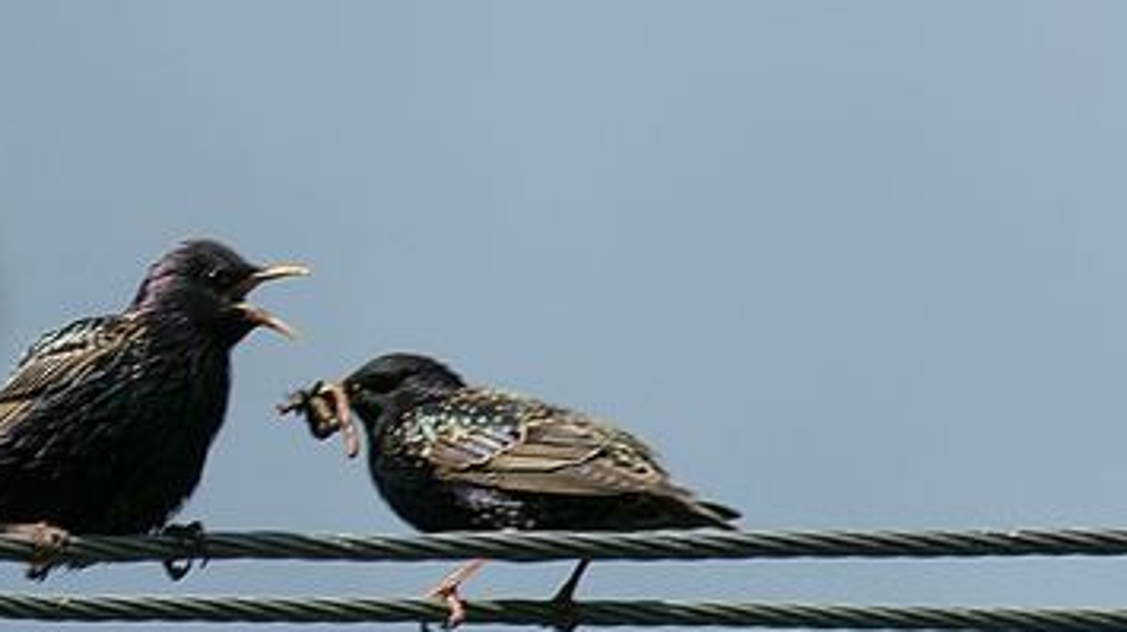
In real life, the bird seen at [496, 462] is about 0.7 feet long.
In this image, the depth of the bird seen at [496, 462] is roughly 10.0 feet.
